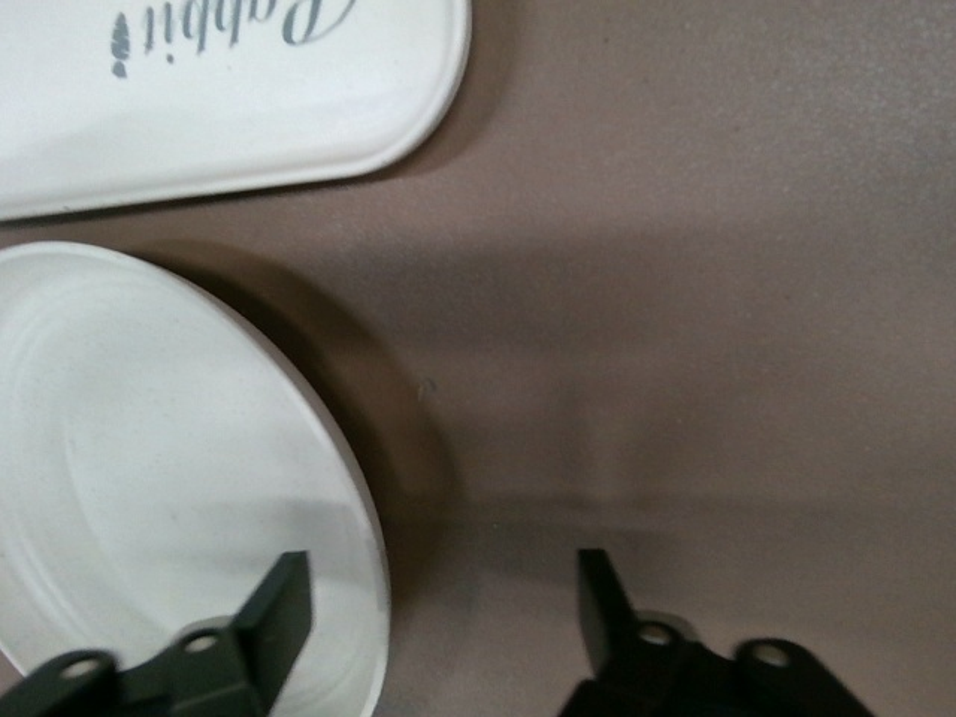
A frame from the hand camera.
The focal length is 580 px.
How far away is the plate at pixel (171, 456) from the hand's fingertips? 11.2 centimetres
